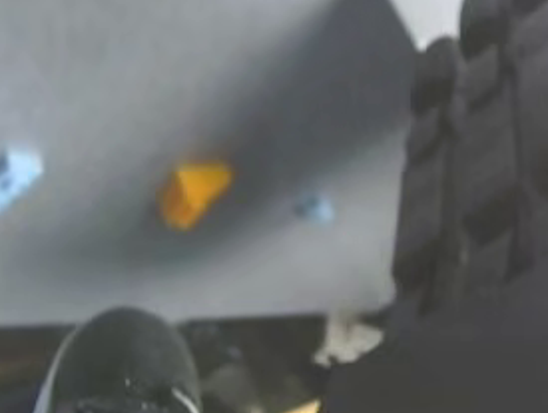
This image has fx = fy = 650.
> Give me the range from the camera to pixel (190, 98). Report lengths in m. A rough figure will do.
0.34 m or so.
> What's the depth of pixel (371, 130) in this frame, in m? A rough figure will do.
It's roughly 0.43 m from the lens.
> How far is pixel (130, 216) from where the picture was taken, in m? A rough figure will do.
Around 0.42 m.
